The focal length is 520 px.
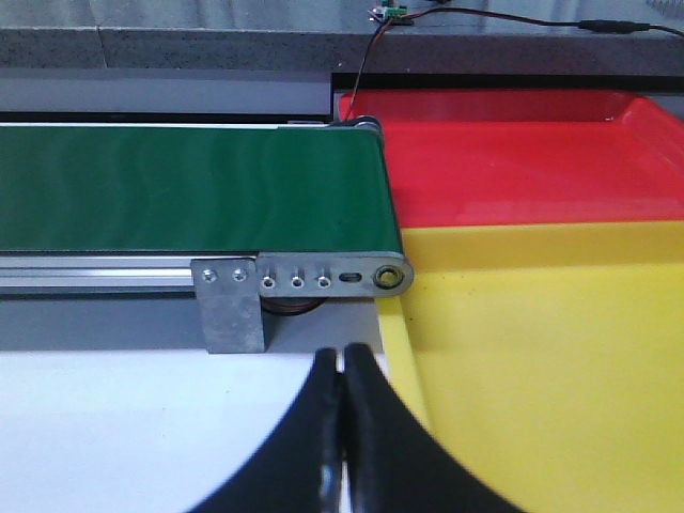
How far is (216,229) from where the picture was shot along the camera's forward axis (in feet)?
0.934

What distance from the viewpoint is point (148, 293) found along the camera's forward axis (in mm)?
337

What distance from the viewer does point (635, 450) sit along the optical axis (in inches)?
10.16

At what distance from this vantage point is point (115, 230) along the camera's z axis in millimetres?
282

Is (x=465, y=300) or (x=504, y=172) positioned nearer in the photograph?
(x=465, y=300)

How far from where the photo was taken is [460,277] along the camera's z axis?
1.176ft

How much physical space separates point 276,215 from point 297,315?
0.231 feet

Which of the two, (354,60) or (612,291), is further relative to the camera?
(354,60)

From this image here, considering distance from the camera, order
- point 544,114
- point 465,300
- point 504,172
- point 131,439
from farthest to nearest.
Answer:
1. point 544,114
2. point 504,172
3. point 465,300
4. point 131,439

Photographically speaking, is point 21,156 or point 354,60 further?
point 354,60

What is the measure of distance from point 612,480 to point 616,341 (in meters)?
0.094

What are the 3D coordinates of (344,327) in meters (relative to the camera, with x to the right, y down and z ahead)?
(0.004, 0.051, 0.322)

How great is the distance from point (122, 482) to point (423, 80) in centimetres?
45.3

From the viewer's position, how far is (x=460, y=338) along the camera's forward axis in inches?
12.37

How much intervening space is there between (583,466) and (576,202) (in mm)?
250

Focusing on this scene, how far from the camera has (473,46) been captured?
508mm

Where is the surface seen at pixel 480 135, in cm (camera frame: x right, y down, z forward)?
(14.5, -11.2, 54.2)

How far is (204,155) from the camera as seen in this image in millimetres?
353

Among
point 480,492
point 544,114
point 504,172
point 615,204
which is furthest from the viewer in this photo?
point 544,114

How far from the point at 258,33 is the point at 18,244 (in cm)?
31.1

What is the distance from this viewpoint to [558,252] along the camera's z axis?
365 mm

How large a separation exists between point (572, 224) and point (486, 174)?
0.131m

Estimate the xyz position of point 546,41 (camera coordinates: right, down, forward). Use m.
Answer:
(0.198, -0.194, 0.507)
